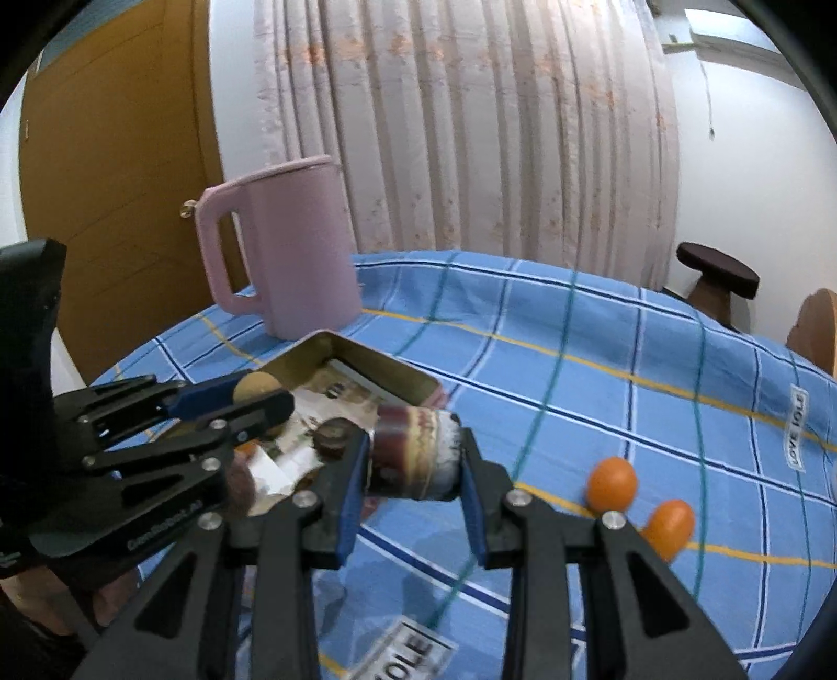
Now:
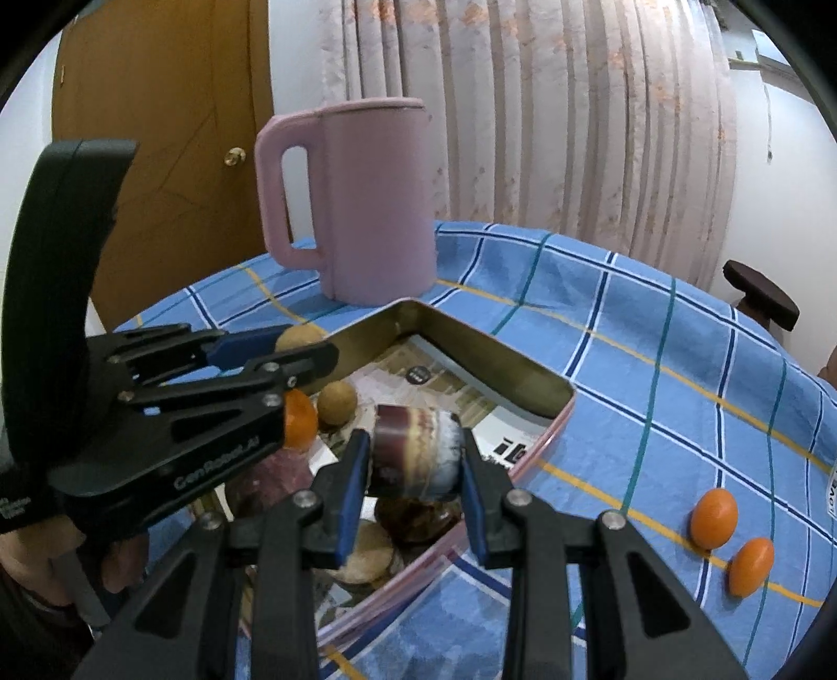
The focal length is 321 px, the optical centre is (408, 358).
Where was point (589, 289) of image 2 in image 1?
[492, 297]
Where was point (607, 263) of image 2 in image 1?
[508, 271]
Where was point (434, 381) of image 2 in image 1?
[348, 394]
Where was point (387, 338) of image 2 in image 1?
[313, 364]
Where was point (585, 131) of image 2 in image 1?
[518, 142]
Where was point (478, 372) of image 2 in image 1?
[384, 383]
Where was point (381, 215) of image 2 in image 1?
[302, 261]
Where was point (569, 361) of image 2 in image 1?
[468, 363]
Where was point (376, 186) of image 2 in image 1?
[295, 238]
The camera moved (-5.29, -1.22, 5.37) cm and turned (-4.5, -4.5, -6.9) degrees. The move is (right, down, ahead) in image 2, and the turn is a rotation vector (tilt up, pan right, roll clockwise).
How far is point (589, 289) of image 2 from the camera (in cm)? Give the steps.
In image 1: (492, 297)
Lens distortion: too large to triangulate
Estimated depth ≈ 28.4 cm
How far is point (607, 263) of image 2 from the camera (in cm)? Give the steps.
In image 1: (508, 271)
Lens distortion: too large to triangulate
Estimated depth ≈ 27.8 cm
